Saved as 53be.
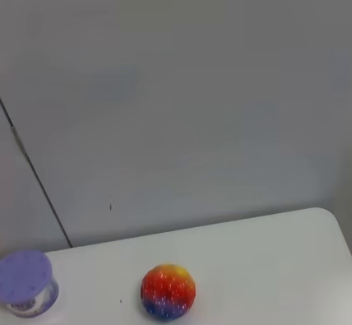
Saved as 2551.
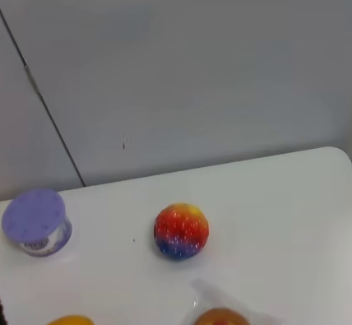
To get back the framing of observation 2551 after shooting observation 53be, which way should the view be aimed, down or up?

Down

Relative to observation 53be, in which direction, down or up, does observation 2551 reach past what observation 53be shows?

Down

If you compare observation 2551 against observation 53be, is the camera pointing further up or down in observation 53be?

Up

